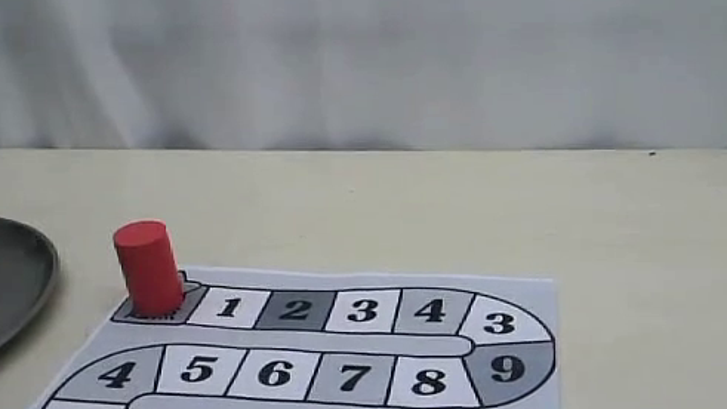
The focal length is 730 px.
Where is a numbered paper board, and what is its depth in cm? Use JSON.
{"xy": [225, 400], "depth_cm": 41.7}
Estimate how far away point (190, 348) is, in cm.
46.0
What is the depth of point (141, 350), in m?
0.461
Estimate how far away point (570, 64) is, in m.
0.648
